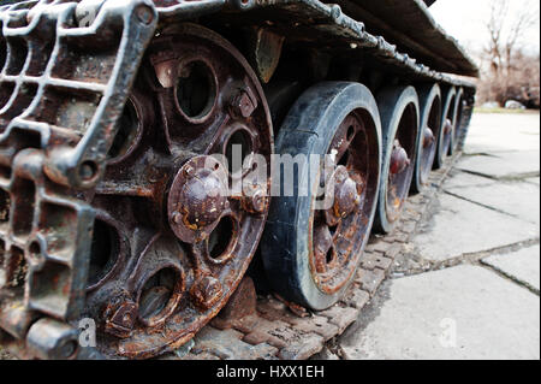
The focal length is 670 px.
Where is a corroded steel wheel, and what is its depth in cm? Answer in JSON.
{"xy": [178, 195], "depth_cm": 153.5}
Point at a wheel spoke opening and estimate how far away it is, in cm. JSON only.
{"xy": [102, 252], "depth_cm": 156.3}
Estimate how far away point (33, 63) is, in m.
1.31
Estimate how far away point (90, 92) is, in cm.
122.5
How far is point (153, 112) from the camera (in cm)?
152.9
